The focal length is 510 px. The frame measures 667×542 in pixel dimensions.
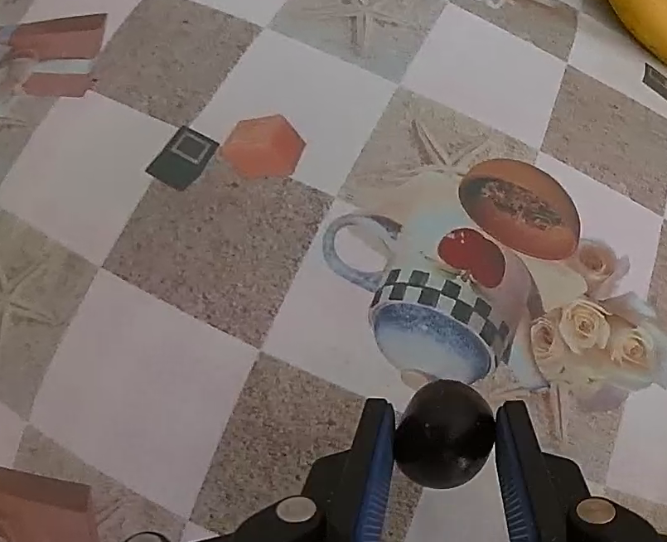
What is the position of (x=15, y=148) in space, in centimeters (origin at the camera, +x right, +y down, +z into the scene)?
(-14.0, -5.1, 18.4)

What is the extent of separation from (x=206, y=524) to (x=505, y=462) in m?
0.099

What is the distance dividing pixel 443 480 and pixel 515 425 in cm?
2.6

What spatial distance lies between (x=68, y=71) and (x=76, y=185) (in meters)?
0.062

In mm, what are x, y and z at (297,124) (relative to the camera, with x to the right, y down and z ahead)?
(-15, -57, 195)

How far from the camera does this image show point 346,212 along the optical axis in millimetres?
185

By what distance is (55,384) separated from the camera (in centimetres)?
15.6

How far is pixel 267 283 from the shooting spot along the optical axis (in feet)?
0.571

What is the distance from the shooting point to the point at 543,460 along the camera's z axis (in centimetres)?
8.8

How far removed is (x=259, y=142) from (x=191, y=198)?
1.34 inches

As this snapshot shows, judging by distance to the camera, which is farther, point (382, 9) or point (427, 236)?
point (382, 9)

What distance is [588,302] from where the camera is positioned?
180 mm

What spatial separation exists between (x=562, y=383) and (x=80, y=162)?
0.669ft

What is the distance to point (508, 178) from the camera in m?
0.195

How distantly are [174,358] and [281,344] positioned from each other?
0.120ft

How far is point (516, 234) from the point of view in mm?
187

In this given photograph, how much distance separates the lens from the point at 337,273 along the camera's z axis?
0.177 metres

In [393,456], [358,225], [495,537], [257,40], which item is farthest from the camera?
[257,40]

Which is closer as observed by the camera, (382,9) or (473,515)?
(473,515)

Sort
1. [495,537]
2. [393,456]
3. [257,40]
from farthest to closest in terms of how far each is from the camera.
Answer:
[257,40] → [495,537] → [393,456]

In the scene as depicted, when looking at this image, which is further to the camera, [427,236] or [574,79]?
[574,79]

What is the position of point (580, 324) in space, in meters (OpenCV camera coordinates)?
(0.093, 0.021, 0.176)

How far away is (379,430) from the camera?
10.3 cm
